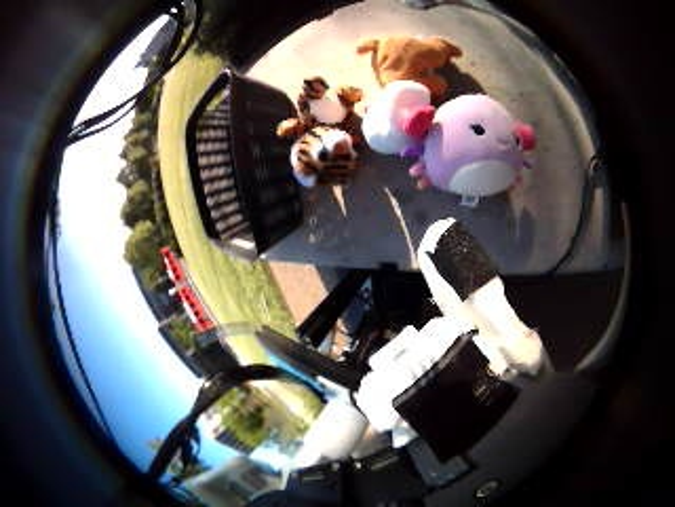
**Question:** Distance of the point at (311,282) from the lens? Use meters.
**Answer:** 1.341

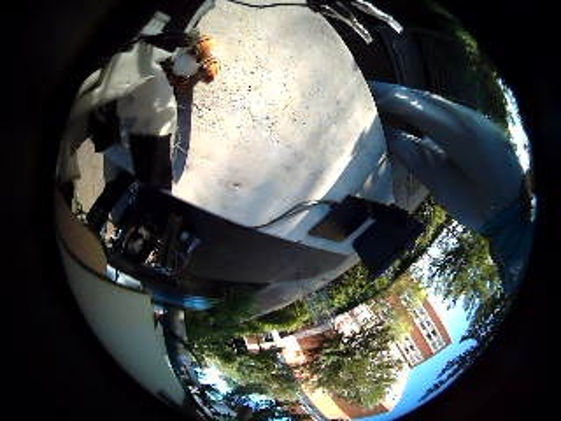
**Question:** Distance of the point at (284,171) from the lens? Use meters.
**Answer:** 0.351

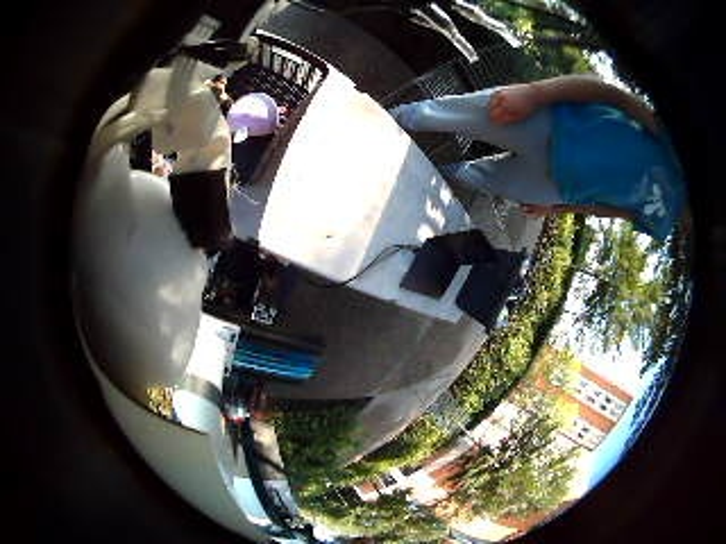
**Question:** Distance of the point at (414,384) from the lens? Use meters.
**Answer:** 2.197

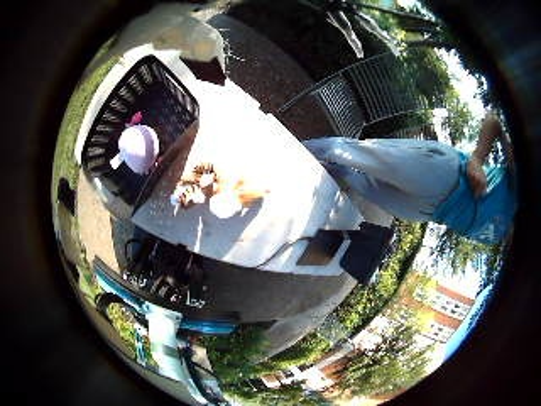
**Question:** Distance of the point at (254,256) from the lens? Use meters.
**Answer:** 0.521

